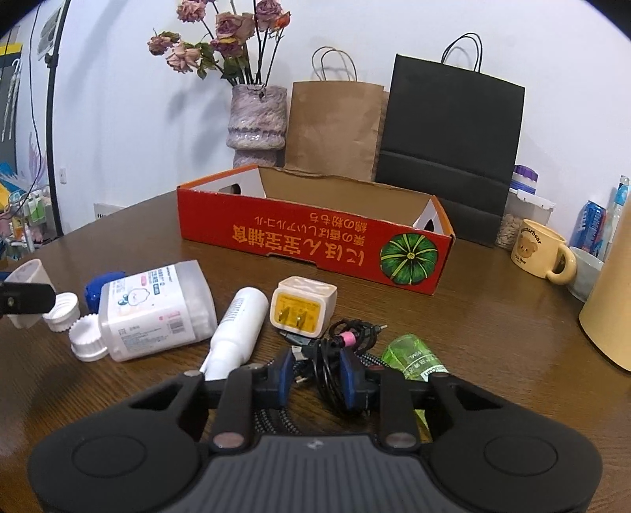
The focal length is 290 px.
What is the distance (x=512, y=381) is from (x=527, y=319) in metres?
0.128

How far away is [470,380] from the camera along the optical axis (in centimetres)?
19.8

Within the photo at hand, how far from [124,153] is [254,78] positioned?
0.652m

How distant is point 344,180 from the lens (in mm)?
484

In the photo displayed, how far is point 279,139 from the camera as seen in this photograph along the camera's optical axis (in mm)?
579

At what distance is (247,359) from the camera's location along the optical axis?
182 millimetres

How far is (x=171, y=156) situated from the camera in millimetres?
778

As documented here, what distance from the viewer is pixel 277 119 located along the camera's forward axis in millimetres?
549

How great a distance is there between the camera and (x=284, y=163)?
0.645 meters

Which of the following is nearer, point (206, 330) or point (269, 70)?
point (206, 330)

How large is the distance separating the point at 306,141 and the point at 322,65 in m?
0.197

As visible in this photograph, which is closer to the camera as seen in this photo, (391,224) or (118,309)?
(118,309)

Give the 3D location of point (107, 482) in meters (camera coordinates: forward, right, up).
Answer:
(0.034, -0.039, -0.036)

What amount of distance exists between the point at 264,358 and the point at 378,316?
113mm

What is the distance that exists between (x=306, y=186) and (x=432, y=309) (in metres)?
0.333

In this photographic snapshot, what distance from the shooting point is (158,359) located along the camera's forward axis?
0.182 m

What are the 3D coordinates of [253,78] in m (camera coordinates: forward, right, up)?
(0.528, -0.143, 0.463)

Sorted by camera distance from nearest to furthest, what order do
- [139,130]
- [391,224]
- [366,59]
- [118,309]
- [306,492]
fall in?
[306,492] < [118,309] < [391,224] < [366,59] < [139,130]

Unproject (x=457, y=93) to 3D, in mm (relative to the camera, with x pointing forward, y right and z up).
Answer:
(394, 249, 340)

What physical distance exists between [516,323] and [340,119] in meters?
0.491

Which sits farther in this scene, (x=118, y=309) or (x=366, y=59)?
(x=366, y=59)

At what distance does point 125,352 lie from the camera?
0.536 feet

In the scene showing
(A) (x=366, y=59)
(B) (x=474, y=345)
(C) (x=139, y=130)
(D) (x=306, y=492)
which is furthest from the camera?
(C) (x=139, y=130)
